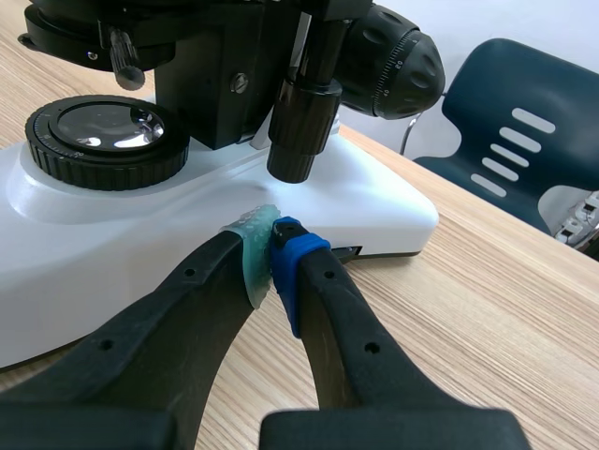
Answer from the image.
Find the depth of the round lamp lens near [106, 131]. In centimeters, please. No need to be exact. 16
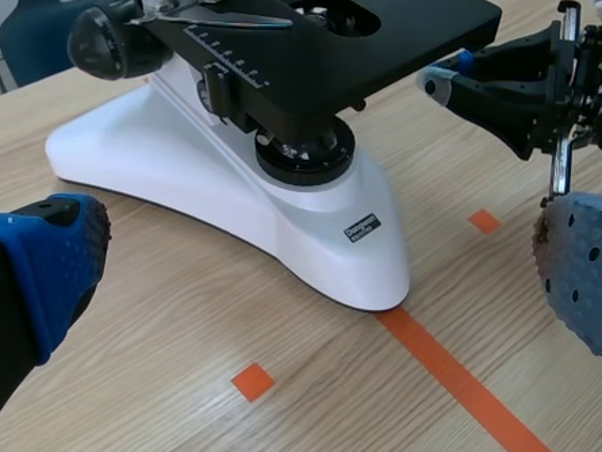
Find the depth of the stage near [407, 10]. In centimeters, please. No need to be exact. 27
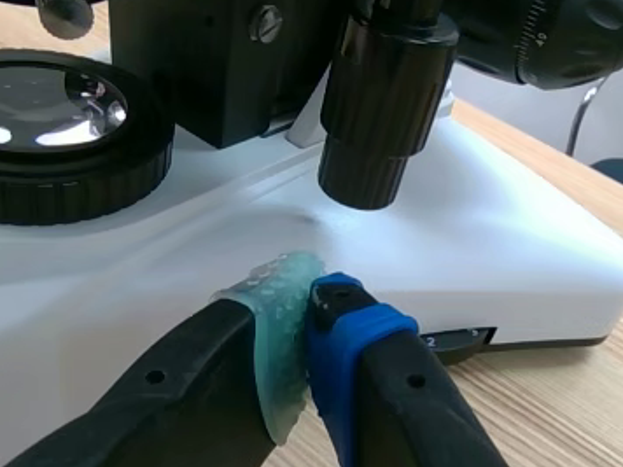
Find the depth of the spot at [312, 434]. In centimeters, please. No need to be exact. 21
